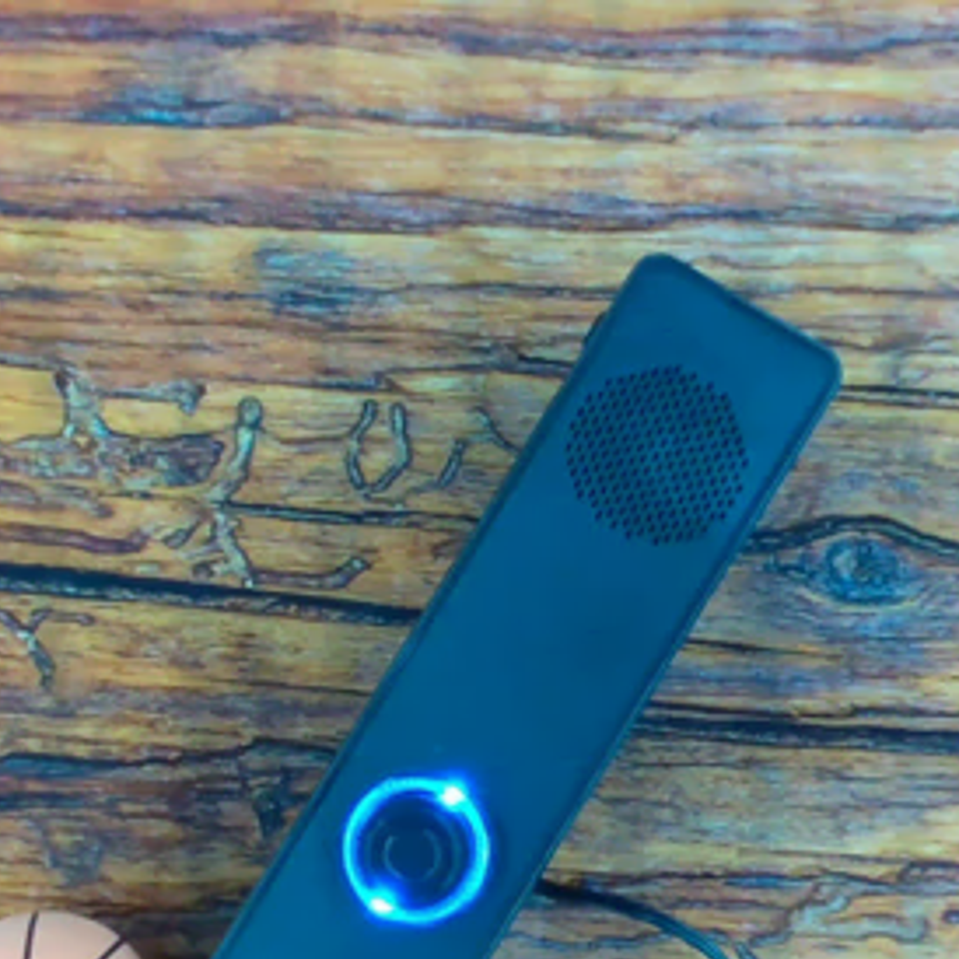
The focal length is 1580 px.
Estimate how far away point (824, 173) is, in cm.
44.3
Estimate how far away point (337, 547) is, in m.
0.44
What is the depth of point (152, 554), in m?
0.44
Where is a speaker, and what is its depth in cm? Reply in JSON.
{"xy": [698, 390], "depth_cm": 38.7}
